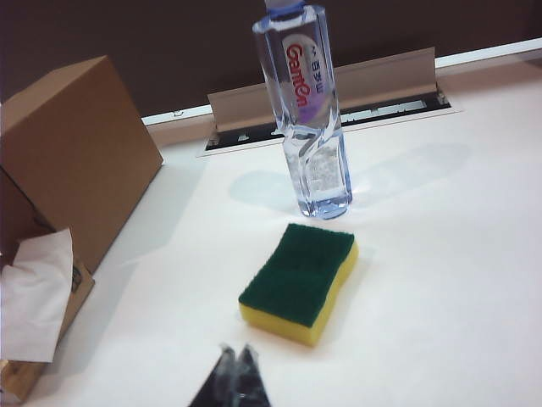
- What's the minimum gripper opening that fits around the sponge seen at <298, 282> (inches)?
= 2.7
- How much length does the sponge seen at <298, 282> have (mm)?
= 106
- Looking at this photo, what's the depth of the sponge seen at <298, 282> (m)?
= 0.325
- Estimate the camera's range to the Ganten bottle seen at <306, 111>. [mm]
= 341
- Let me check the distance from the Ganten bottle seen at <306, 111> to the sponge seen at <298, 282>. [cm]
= 14.9
